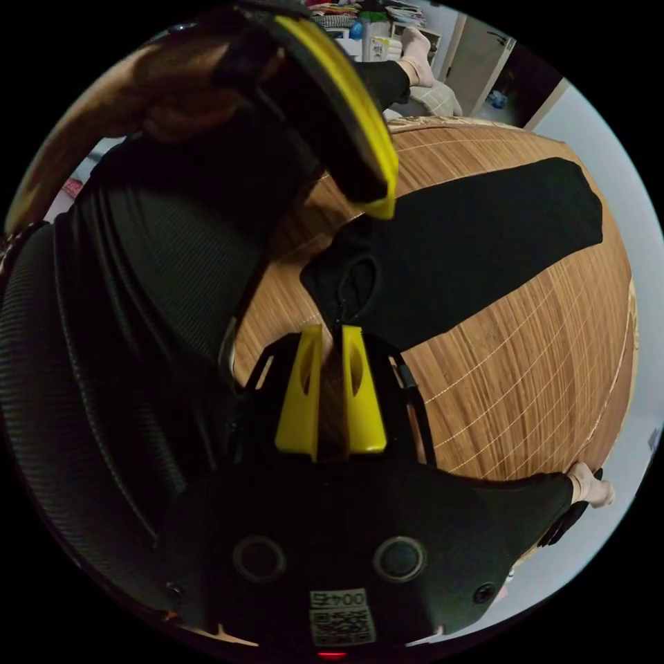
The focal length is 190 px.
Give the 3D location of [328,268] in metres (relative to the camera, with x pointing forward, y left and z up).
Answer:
(0.210, 0.006, 0.077)

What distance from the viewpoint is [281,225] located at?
223 mm

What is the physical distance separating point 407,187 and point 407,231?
8.4 centimetres

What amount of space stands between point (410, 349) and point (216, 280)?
0.219m

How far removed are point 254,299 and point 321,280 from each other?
0.296 ft

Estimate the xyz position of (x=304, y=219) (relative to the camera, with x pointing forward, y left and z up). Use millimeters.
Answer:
(220, 37, 149)

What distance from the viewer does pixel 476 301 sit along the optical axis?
0.198 m

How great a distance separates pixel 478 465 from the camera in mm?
218

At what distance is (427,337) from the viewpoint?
0.691ft

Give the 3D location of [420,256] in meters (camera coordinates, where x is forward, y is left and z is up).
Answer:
(0.196, -0.098, 0.091)

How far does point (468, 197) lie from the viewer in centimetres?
17.9

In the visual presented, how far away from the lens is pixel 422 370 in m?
0.217

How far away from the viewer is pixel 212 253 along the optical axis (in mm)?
146

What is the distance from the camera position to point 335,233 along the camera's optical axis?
8.62 inches

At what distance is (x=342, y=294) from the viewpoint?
212mm

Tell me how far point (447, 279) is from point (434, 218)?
0.246ft

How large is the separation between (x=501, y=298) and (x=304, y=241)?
28.1cm

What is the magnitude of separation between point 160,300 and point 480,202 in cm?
37.9
